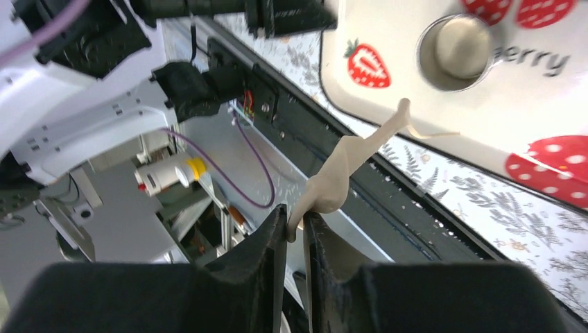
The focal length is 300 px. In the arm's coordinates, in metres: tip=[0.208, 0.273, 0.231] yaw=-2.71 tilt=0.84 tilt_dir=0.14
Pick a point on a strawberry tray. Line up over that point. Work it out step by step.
Strawberry tray: pixel (517, 116)
Spot straight below the gripper: (475, 86)
Offset right in the picture ~ 0.040 m
Offset up in the picture ~ -0.015 m
Picture right, in the arm's axes = (cos(yaw), sin(yaw)) = (cos(-2.71), sin(-2.71)) = (-0.908, -0.418)
Picture up, in the arm's axes = (-sin(yaw), cos(yaw)) = (0.418, -0.908)
Move = offset right * picture right + offset up * picture up = 0.040 * (-0.908, -0.418) + (-0.015) * (0.418, -0.908) = (-0.043, -0.003) m
New position = tip + move = (0.208, 0.273) + (-0.043, -0.003) = (0.165, 0.270) m
Distance to move = sqrt((-0.043)**2 + (-0.003)**2) = 0.043 m
Lined up to begin with (within 0.02 m)? 0.043 >= 0.02, so no
